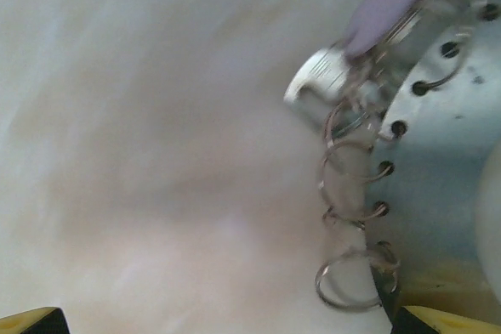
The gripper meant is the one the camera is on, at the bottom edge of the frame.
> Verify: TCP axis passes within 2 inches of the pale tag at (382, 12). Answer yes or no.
no
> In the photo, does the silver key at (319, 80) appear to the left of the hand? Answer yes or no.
no
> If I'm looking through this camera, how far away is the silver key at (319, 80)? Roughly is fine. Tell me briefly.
4 inches, roughly.
